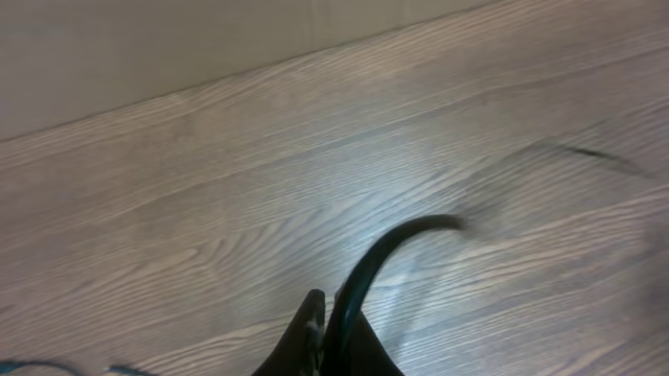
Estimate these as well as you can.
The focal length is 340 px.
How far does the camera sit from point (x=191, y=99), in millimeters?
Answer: It's 541 millimeters away.
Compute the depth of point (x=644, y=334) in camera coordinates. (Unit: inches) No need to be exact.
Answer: 17 inches, roughly.
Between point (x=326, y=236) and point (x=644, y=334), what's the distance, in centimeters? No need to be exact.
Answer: Close to 43 centimeters.
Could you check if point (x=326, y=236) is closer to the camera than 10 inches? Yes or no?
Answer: no
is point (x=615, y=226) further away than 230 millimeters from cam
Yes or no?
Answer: yes
